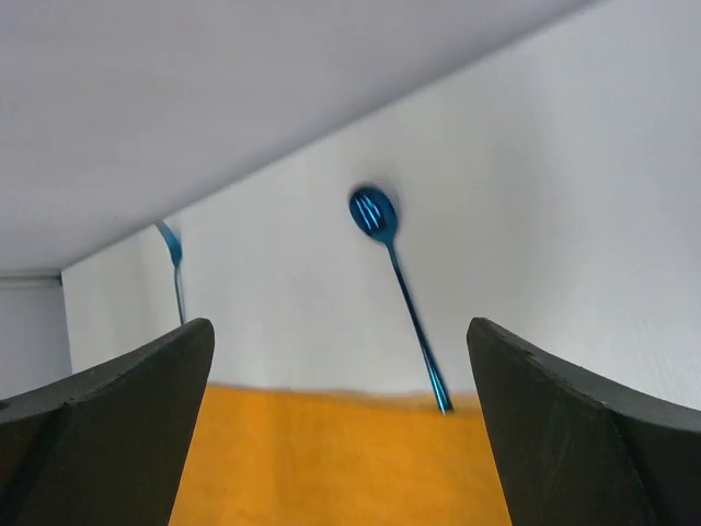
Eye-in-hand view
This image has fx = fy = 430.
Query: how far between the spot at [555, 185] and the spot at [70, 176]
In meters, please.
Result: About 0.447 meters.
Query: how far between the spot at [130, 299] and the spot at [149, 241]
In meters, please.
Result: About 0.098 meters.
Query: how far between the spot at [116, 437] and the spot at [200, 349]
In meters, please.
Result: About 0.050 meters.
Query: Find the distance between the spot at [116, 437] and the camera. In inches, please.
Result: 3.4 inches from the camera.
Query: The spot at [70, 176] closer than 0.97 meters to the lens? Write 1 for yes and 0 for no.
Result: 1
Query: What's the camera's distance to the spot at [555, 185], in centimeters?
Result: Approximately 29.8 centimeters.
